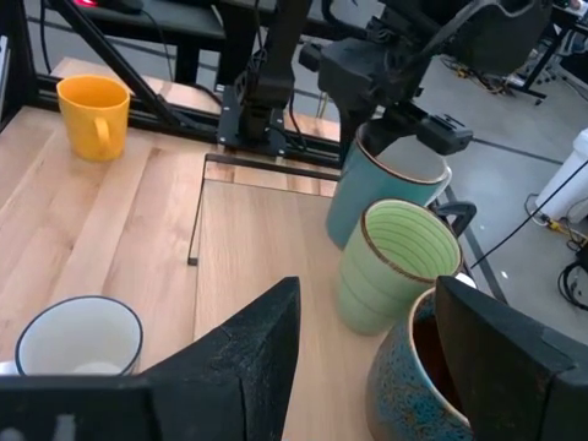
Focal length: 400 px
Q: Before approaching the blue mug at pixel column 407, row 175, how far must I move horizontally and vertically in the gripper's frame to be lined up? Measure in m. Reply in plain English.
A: In the gripper's own frame, pointing the fingers straight at the blue mug at pixel column 407, row 175 calls for a shift of 0.050 metres right and 0.027 metres down.
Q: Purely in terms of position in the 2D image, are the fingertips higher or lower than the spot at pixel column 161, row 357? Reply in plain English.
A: In the 2D image, the fingertips appear higher than the spot at pixel column 161, row 357.
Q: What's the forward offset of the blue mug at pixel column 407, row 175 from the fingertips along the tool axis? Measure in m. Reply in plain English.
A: Moving straight along its axis, the tool tip reaches the level of the blue mug at pixel column 407, row 175 after 0.243 metres.
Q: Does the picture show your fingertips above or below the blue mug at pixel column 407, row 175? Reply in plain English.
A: In the picture, the fingertips are below the blue mug at pixel column 407, row 175.
